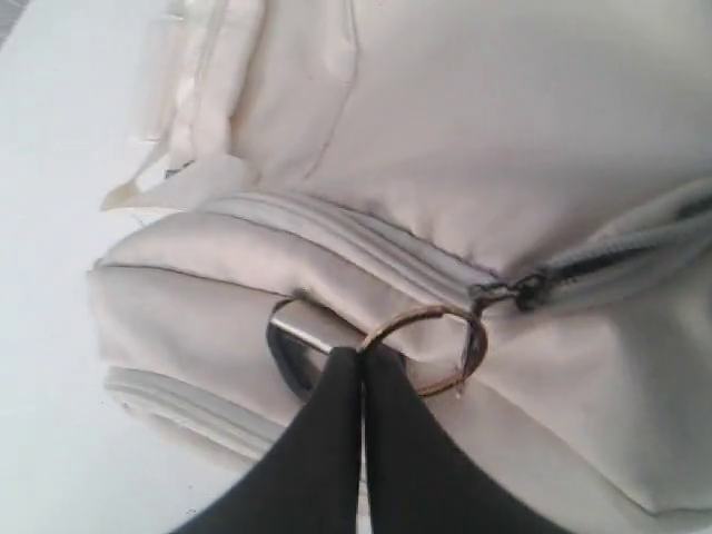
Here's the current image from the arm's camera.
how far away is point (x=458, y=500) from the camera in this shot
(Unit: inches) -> 2.6 inches.
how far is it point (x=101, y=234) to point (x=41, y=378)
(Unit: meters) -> 0.135 meters.
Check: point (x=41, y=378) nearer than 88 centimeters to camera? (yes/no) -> Yes.
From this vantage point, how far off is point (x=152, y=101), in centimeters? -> 46.3 centimeters.
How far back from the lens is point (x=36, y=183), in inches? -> 20.3 inches.
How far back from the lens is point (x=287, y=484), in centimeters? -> 6.9 centimeters.
